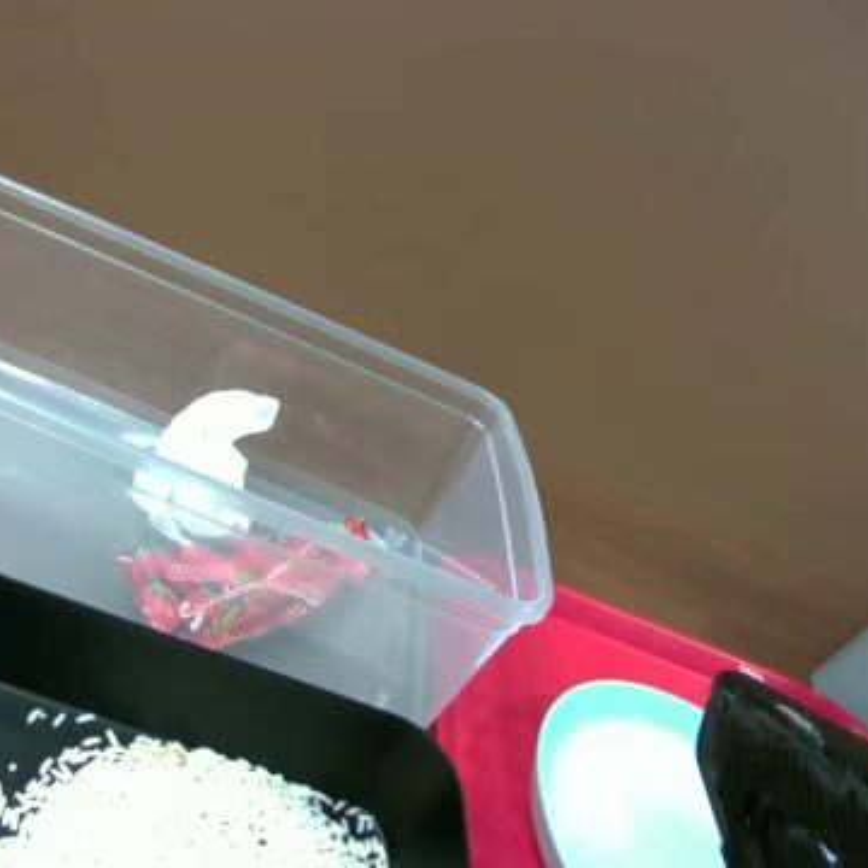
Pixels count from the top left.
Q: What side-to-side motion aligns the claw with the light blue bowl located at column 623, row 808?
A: Right by 13.1 centimeters.
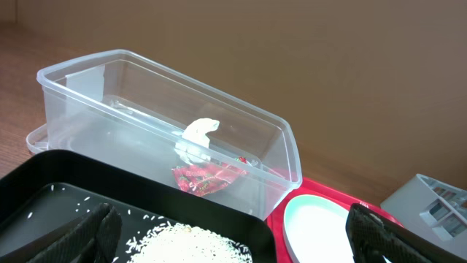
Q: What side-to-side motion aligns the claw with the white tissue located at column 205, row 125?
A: Left by 4.6 centimeters.
